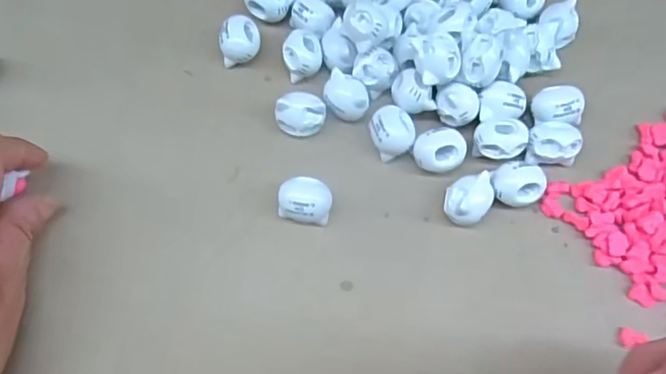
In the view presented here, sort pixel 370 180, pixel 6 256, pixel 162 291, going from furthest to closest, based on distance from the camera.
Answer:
1. pixel 370 180
2. pixel 162 291
3. pixel 6 256

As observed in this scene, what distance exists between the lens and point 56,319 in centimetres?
25.0

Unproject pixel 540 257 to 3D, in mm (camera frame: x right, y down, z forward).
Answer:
(102, 35, 282)

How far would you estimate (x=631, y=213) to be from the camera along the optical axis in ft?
0.929

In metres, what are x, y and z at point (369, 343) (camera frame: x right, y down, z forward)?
(0.017, 0.074, 0.263)

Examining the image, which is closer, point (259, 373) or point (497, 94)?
point (259, 373)

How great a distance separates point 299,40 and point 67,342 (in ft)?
0.618

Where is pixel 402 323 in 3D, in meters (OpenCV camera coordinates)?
(0.032, 0.065, 0.267)

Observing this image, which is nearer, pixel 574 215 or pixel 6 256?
pixel 6 256

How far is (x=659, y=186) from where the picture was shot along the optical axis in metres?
0.288

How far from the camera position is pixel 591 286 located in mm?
276

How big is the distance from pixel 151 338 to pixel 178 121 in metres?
0.115

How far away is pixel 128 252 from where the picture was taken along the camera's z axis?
26.9 centimetres

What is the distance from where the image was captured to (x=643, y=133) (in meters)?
0.306

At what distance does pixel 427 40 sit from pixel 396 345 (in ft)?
0.490

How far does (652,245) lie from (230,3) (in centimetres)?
26.1

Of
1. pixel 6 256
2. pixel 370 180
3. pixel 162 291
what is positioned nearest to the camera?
pixel 6 256

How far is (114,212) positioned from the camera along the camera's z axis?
274 mm

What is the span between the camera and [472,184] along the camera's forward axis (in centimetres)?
27.6

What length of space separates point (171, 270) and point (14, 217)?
7.4 cm

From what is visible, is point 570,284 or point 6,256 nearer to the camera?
point 6,256

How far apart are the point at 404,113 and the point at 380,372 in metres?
0.129

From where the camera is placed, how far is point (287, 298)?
0.887 feet
